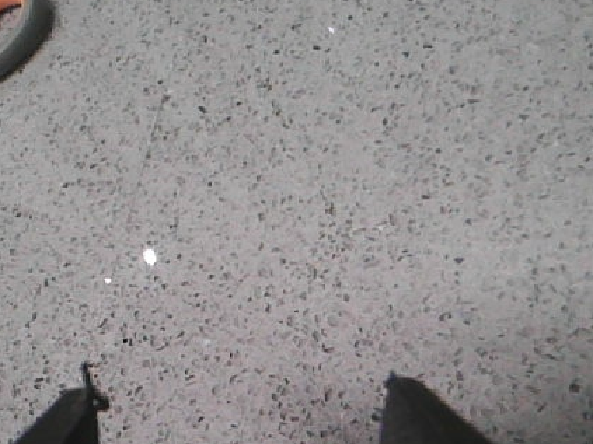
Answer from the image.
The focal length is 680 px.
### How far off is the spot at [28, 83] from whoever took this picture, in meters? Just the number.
0.299

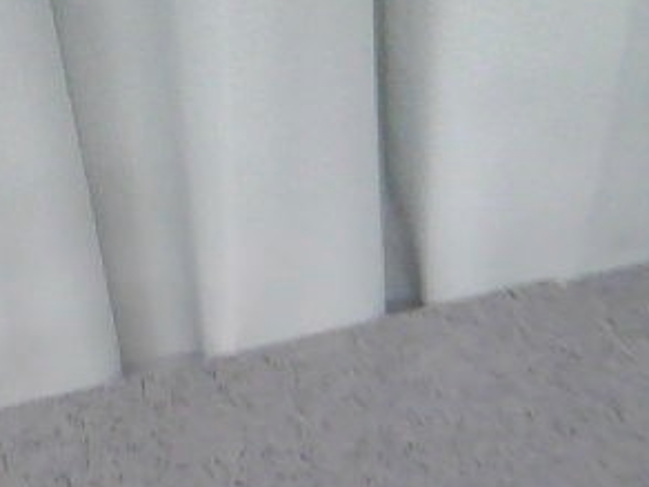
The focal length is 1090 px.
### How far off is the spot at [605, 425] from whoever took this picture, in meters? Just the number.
0.471

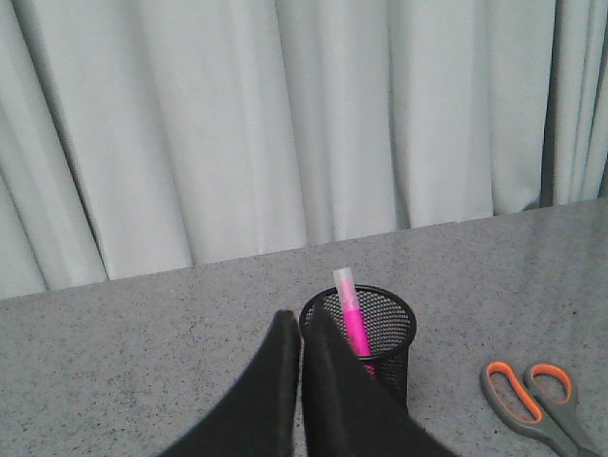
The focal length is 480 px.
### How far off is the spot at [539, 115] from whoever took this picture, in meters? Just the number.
0.696

